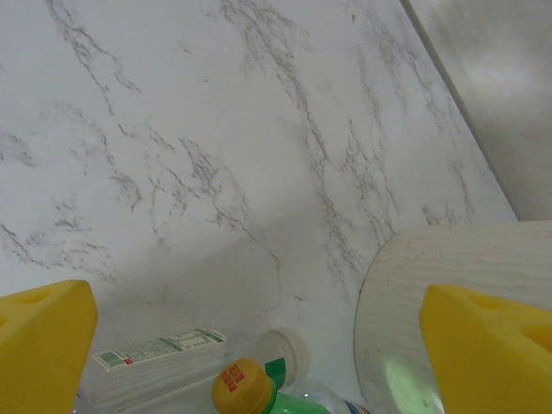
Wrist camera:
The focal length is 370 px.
### What's the straight-line gap from fingertip to the yellow cap near (241,390)?
Distance is 113 millimeters.

